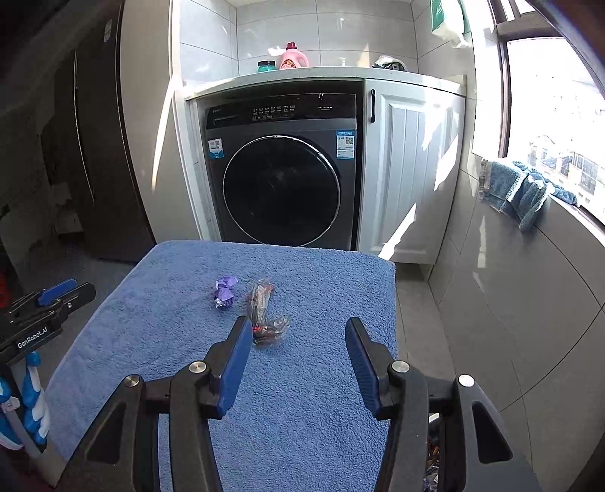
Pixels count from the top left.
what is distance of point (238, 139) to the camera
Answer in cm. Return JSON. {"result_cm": 77.8}
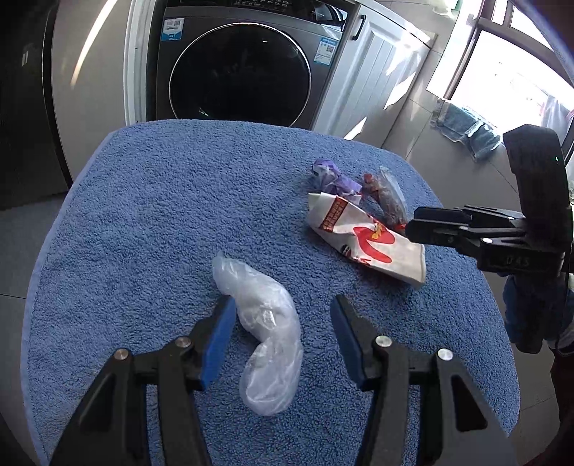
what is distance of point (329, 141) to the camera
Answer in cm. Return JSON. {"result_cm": 35.3}
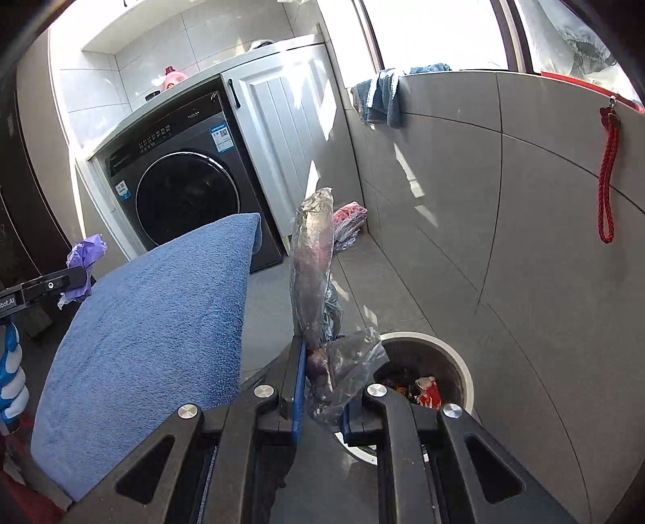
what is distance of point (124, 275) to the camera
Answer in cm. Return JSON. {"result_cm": 50.3}
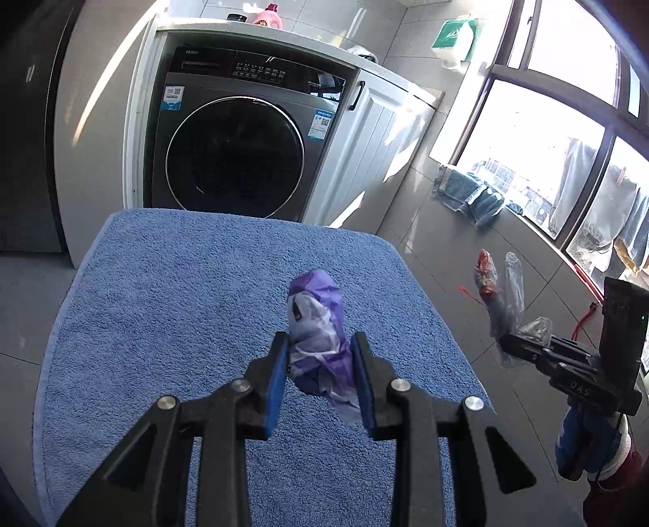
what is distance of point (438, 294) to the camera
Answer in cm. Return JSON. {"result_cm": 88.8}
